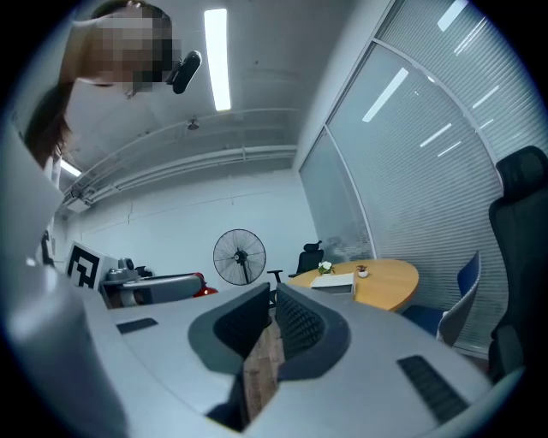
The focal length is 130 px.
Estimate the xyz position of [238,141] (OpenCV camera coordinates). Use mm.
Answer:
(-815, -1685, 2540)

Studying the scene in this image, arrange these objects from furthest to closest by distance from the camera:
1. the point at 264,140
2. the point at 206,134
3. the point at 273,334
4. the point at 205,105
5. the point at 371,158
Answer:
1. the point at 264,140
2. the point at 206,134
3. the point at 205,105
4. the point at 273,334
5. the point at 371,158

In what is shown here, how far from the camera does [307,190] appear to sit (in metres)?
2.273

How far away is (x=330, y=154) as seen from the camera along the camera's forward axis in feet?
4.850

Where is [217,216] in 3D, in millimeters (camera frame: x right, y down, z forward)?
(-1089, -23, 2282)

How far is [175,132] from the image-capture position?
1970 mm

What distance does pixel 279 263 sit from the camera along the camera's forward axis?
2.166m

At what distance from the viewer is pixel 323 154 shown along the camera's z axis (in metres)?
1.631

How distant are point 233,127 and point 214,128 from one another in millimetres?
388

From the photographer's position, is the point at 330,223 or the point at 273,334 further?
the point at 330,223

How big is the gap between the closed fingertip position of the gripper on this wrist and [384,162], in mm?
1282

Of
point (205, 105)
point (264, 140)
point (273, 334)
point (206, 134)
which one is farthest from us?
point (264, 140)

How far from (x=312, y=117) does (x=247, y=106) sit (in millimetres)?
1358

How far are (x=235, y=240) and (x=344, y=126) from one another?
2013 millimetres

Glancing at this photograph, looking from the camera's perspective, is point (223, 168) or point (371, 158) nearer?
point (371, 158)

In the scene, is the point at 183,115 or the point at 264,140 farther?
the point at 264,140

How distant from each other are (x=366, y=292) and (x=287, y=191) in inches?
87.46

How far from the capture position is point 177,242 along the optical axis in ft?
6.785

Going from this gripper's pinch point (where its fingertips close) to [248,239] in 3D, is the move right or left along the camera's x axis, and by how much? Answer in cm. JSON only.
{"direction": "left", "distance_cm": 38.8}

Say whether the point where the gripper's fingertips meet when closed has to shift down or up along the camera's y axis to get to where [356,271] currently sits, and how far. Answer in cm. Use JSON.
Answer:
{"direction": "down", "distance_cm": 38.3}

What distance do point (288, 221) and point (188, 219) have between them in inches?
75.51

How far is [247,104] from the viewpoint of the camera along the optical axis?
1.976m

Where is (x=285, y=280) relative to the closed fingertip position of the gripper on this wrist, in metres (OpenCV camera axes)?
(0.179, 1.020, 1.992)

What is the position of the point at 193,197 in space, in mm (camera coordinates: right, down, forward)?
(-1641, -421, 2331)

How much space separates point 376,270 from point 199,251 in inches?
98.53

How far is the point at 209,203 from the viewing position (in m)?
2.335

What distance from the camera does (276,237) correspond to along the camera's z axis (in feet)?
7.474
